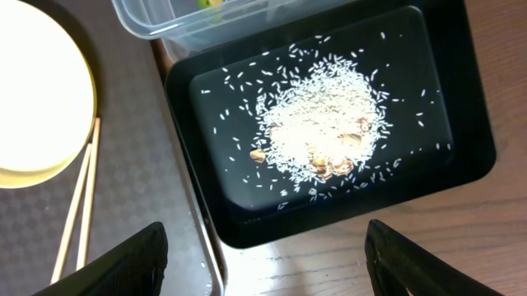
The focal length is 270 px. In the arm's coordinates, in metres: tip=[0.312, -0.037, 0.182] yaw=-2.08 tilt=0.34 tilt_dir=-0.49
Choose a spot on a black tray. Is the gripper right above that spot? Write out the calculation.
Black tray: at (425, 48)
Where the gripper would land: (263, 164)
Error right in the image ≈ 0.164 m
Error up in the image ≈ 0.120 m
Image right, in the arm's axes = (cos(yaw), sin(yaw)) = (cos(-2.08), sin(-2.08)) = (-0.487, -0.873)
Image up, in the arm's axes = (-sin(yaw), cos(yaw)) = (0.873, -0.487)
Move = error right * image right + error up * image up = 0.164 * (-0.487, -0.873) + 0.120 * (0.873, -0.487) = (0.025, -0.202) m
Target = tip + move = (0.312, -0.037) + (0.025, -0.202) = (0.337, -0.239) m
Distance to move = sqrt(0.025^2 + (-0.202)^2) = 0.204 m
Lined up (within 0.02 m)? 0.204 >= 0.02, so no
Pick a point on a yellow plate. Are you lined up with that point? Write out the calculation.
Yellow plate: at (48, 85)
Where the gripper would land: (263, 164)
Error right in the image ≈ -0.224 m
Error up in the image ≈ 0.081 m
Image right, in the arm's axes = (cos(yaw), sin(yaw)) = (cos(-2.08), sin(-2.08)) = (-0.487, -0.873)
Image up, in the arm's axes = (-sin(yaw), cos(yaw)) = (0.873, -0.487)
Move = error right * image right + error up * image up = -0.224 * (-0.487, -0.873) + 0.081 * (0.873, -0.487) = (0.180, 0.156) m
Target = tip + move = (0.312, -0.037) + (0.180, 0.156) = (0.492, 0.119) m
Distance to move = sqrt(0.180^2 + 0.156^2) = 0.238 m
Lined up (within 0.02 m)? 0.238 >= 0.02, so no
